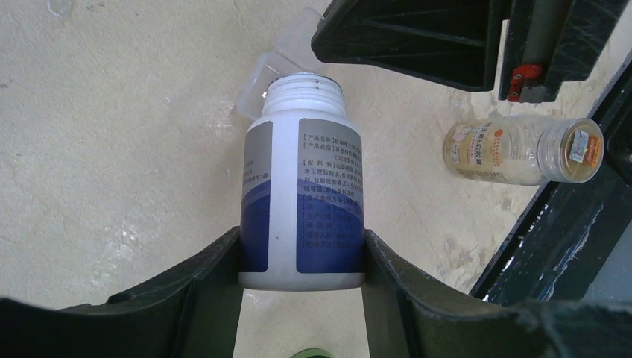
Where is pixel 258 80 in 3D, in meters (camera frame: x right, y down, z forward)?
(-0.042, -0.068, 0.219)

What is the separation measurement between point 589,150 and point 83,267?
12.44 inches

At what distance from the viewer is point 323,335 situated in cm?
25.3

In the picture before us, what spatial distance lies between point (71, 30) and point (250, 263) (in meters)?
0.178

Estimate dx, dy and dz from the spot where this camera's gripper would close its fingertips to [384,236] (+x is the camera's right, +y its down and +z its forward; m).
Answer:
(0.060, 0.021, 0.115)

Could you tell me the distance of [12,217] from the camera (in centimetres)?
18.0

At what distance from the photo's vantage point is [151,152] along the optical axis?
20.1cm

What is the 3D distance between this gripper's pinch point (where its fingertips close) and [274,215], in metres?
0.040

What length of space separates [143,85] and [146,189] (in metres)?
0.064

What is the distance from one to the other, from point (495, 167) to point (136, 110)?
24.3 centimetres

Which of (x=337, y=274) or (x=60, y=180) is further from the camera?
(x=60, y=180)

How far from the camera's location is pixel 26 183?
18.1 cm

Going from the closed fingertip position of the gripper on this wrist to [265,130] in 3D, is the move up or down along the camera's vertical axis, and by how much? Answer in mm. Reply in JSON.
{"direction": "up", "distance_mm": 43}

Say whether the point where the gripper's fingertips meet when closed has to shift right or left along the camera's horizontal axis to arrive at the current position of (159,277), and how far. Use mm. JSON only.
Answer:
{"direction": "left", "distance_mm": 37}

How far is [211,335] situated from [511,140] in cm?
21.4

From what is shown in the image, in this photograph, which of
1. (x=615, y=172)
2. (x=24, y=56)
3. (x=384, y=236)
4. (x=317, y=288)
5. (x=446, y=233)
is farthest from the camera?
(x=615, y=172)

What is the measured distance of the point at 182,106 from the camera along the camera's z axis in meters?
0.204

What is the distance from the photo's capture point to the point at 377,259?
0.347ft

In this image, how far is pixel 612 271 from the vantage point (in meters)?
0.355

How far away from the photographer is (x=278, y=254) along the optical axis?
4.23 inches

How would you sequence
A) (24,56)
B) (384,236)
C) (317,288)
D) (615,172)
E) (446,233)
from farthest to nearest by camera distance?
(615,172), (446,233), (384,236), (24,56), (317,288)

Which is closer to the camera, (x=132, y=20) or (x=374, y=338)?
(x=374, y=338)

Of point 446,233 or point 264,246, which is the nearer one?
point 264,246

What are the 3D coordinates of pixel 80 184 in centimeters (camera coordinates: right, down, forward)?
(-14.3, 0.2, 19.0)

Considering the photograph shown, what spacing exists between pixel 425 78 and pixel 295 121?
59 millimetres

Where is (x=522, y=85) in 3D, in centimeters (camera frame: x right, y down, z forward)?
(6.6, -3.1, 10.3)

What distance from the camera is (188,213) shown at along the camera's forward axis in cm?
21.1
